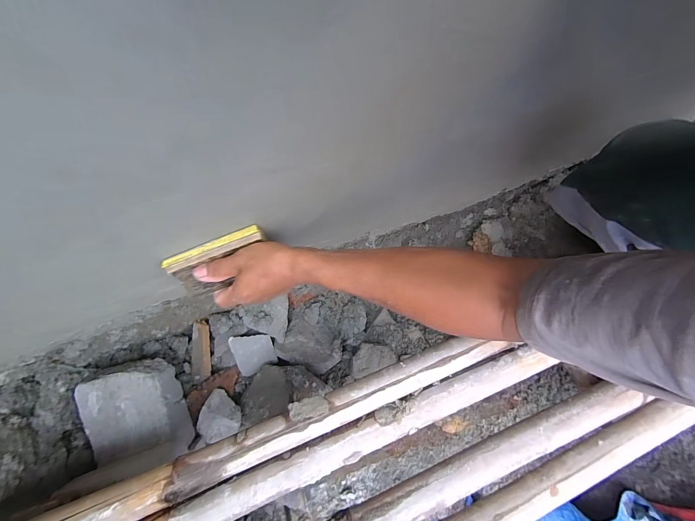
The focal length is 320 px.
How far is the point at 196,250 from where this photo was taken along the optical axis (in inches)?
13.87

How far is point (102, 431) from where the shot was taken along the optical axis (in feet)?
1.805

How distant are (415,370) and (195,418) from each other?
0.460m

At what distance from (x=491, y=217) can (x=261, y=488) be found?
0.684 meters

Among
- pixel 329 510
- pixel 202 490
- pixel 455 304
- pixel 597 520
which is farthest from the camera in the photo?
pixel 329 510

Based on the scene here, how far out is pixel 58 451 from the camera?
54.3 cm

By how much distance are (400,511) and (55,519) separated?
0.392 meters

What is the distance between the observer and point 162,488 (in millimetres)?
371

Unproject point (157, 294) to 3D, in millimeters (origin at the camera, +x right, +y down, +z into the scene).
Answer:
(-256, 46, 434)

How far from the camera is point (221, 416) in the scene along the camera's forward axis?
0.591 m

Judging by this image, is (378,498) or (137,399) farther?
(137,399)

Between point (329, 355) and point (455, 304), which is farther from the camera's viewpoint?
point (329, 355)

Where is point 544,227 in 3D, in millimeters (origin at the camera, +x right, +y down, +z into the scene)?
(473, -80, 772)

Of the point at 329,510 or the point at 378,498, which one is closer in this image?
the point at 378,498

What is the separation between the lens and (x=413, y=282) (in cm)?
29.0

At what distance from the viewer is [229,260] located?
350 millimetres

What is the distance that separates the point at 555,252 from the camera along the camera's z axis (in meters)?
0.761

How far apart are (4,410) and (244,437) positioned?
410 millimetres

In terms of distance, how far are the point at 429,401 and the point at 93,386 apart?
552 millimetres

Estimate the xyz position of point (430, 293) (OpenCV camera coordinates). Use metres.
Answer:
(0.073, 0.029, 0.281)

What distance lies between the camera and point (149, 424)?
0.556 metres

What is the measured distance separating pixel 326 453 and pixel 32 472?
19.18 inches

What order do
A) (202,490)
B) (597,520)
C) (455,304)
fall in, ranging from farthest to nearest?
(597,520) → (202,490) → (455,304)
